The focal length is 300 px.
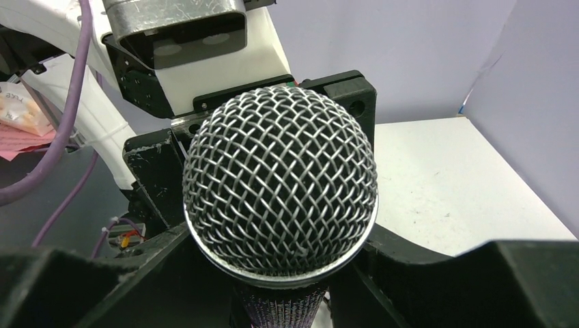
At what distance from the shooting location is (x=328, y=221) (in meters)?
0.070

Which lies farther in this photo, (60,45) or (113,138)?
(113,138)

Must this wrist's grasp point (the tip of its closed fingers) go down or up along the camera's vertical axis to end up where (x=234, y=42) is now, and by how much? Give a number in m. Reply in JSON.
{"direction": "up", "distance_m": 0.069}

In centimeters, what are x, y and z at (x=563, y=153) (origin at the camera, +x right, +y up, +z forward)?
(55.3, 2.0, 58.6)

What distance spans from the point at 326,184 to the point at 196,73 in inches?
3.68

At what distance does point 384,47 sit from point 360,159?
695 millimetres

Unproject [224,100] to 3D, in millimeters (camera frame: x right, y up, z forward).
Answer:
(-30, 30, 142)

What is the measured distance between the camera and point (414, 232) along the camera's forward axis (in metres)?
0.571

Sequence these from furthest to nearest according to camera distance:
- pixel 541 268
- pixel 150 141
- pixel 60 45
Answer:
pixel 60 45 → pixel 150 141 → pixel 541 268

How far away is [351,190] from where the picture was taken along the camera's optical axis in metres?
0.073

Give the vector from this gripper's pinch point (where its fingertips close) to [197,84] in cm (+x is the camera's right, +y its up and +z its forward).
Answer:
(-3.9, 5.5, -1.2)

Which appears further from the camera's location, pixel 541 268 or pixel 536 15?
pixel 536 15

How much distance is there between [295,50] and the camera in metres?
0.658

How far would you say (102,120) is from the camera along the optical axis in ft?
1.344

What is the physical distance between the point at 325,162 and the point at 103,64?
27.0cm

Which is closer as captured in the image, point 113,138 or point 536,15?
point 113,138

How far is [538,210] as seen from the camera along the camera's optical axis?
61.0cm

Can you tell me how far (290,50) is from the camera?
65.6 cm

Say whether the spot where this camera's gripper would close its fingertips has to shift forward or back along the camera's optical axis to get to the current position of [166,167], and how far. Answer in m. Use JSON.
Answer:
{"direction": "back", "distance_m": 0.025}

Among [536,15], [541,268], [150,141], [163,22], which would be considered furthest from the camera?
[536,15]

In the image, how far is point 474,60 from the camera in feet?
2.437

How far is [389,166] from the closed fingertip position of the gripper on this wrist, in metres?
0.596

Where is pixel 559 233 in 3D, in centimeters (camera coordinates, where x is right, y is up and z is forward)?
(53.1, -13.6, 57.1)

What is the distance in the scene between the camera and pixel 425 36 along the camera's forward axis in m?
0.677

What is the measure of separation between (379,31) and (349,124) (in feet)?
2.202

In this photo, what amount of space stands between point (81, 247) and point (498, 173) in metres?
0.887

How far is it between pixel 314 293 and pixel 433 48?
2.518 feet
